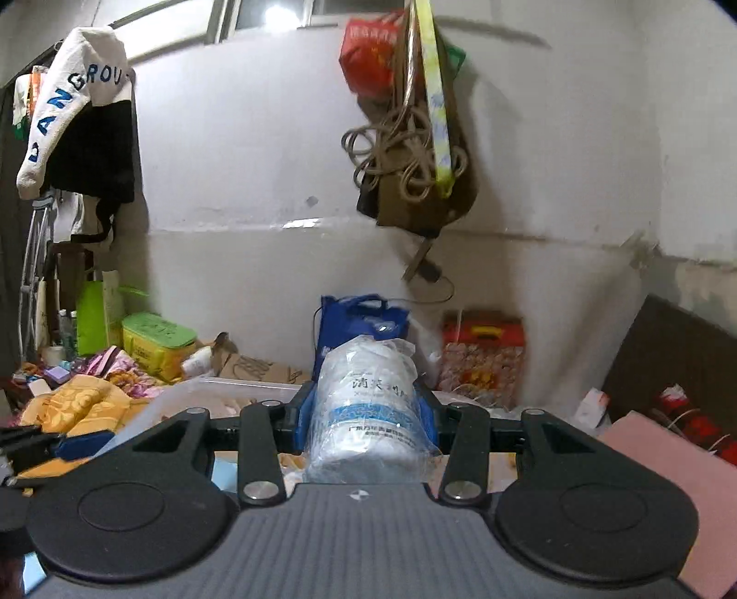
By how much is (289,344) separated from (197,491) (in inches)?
42.50

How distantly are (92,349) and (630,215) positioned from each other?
6.235 feet

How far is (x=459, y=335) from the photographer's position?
3.297 ft

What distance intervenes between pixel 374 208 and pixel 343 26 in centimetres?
67.0

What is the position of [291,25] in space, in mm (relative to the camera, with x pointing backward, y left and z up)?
(-855, 249, 968)

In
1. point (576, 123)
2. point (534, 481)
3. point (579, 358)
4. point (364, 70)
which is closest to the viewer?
point (534, 481)

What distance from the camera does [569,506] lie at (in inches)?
1.79

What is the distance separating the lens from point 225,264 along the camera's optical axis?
105.4 centimetres

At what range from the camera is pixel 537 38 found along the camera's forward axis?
0.752 metres

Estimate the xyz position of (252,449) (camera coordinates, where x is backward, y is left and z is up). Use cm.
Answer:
(-7.2, 2.6, -3.3)

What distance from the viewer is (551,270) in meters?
0.966

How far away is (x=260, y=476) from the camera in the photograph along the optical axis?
0.200 feet

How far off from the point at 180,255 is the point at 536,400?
134.8 cm

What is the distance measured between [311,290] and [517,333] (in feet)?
2.167

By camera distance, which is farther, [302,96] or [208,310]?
[208,310]

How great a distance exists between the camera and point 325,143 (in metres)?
0.932

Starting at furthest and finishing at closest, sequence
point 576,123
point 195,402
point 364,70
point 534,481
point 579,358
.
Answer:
1. point 579,358
2. point 576,123
3. point 364,70
4. point 195,402
5. point 534,481

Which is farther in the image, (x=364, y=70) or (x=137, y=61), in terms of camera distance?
(x=137, y=61)

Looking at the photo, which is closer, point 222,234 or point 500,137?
point 500,137

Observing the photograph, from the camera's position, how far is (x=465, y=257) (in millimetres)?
986

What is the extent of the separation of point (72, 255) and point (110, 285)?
37.3 centimetres

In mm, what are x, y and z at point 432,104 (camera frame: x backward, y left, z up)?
(-636, -145, 440)

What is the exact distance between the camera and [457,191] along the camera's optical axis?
2.346 ft
